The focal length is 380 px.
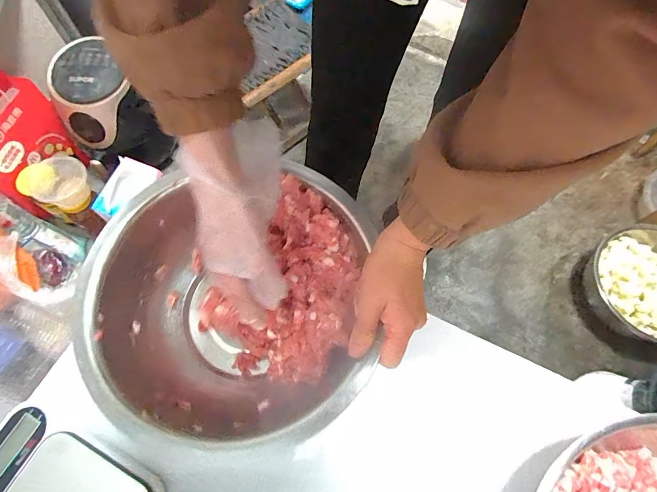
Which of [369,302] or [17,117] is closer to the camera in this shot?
[369,302]

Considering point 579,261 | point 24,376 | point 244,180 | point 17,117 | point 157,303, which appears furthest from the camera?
point 579,261

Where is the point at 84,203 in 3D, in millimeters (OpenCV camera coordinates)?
(-547, -96, 830)

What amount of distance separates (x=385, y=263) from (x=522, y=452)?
2.219ft

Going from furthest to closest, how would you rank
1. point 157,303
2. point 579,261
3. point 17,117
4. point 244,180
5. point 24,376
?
point 579,261
point 17,117
point 24,376
point 157,303
point 244,180

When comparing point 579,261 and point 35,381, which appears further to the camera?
point 579,261

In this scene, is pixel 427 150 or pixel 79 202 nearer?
pixel 427 150

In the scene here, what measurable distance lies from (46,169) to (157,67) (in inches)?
30.99

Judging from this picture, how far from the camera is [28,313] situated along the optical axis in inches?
29.82

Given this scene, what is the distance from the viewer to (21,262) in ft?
2.409

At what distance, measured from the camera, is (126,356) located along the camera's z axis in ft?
1.155

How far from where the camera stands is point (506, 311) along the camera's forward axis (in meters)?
0.898

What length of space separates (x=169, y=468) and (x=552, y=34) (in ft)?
1.493

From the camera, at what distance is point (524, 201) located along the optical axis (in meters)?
0.262

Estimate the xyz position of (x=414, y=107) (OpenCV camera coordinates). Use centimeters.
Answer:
(25.1, -41.0, 111.9)

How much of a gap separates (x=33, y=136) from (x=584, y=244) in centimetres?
134.9

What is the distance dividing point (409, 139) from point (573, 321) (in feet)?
2.046

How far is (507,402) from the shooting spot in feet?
2.724

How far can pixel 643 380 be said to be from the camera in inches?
30.68

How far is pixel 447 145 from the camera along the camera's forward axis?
280 millimetres

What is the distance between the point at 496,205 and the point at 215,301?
26.7 centimetres

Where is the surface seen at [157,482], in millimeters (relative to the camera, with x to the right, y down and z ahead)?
(-162, 225, 353)

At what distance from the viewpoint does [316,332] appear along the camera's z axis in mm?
369
